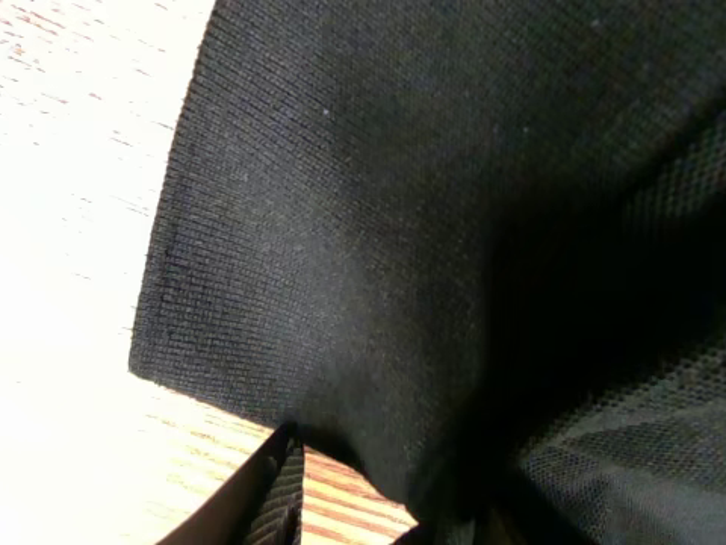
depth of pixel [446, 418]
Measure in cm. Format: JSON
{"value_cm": 9.8}
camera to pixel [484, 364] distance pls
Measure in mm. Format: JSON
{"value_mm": 92}
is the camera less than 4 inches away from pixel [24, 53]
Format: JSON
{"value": true}
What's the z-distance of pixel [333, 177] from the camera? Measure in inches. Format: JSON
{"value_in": 3.3}
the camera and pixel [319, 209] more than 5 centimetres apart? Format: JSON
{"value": true}
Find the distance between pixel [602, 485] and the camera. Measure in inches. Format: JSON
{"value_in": 4.1}
